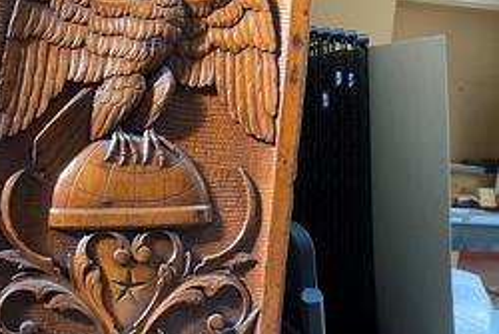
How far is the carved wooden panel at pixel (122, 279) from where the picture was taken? Around 6.1 feet
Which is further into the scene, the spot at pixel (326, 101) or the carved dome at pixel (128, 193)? The spot at pixel (326, 101)
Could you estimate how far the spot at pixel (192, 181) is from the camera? Around 6.0 feet
